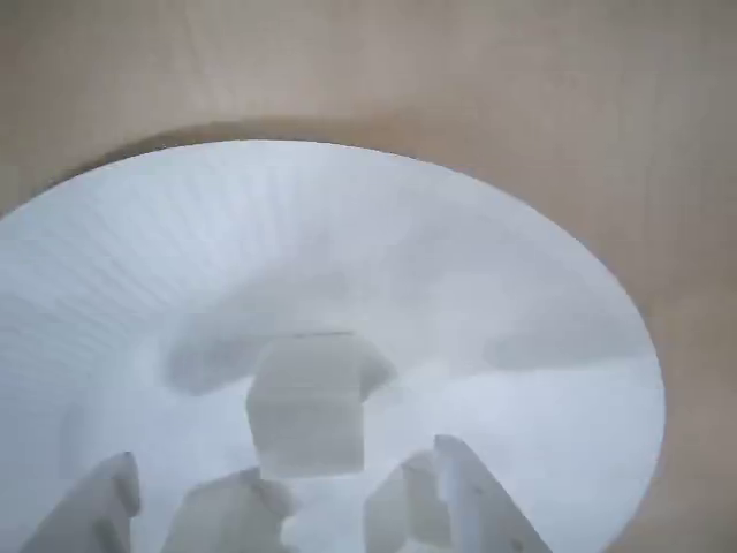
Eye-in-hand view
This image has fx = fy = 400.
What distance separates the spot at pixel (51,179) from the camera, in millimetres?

92

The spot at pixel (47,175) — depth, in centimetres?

9.2

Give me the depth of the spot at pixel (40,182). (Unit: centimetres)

9.2

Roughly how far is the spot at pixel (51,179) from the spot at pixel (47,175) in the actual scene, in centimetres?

0.1

